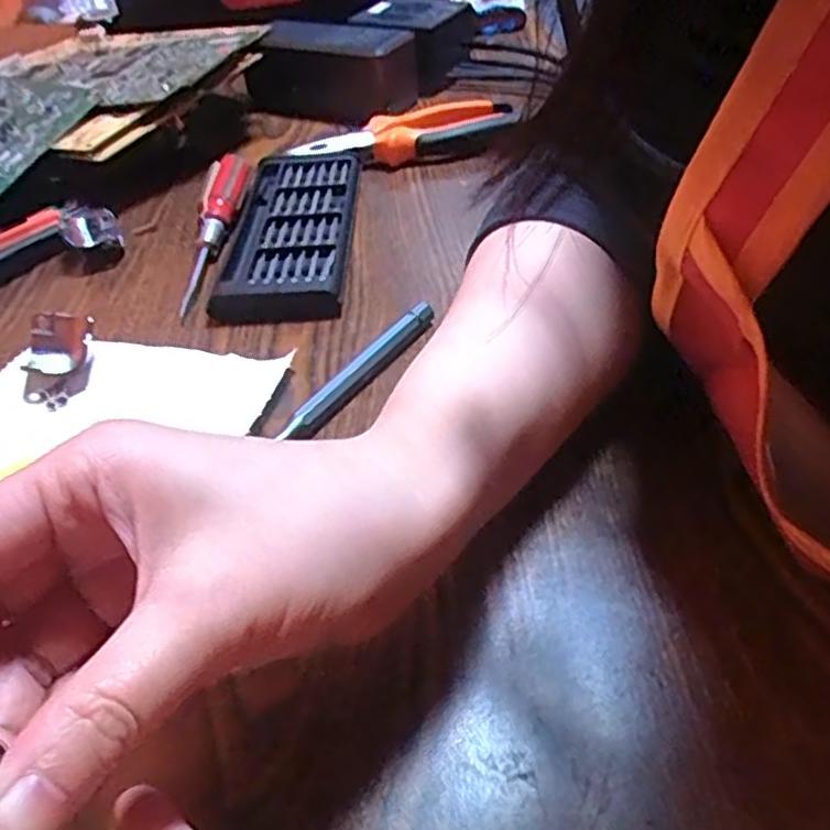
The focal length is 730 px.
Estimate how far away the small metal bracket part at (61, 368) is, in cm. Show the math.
Opposite edges: (53, 312), (53, 411)
Physical span parallel to the image plane ≈ 4.5 cm
Span in the image = 411 - 312 = 99 px
Distance from the camera = focal length * physical span / span in the image = 730 * 4.5 / 99 = 33.2 cm
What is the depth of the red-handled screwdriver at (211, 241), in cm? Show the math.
Opposite edges: (236, 154), (182, 319)
Physical span parallel to the image plane ≈ 10.0 cm
Span in the image = sqrt((236 - 182)^2 + (319 - 154)^2) = 174 px
Distance from the camera = focal length * physical span / span in the image = 730 * 10.0 / 174 = 42.0 cm
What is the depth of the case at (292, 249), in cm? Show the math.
Opposite edges: (283, 155), (283, 322)
Physical span parallel to the image plane ≈ 9.4 cm
Span in the image = 322 - 155 = 167 px
Distance from the camera = focal length * physical span / span in the image = 730 * 9.4 / 167 = 41.1 cm
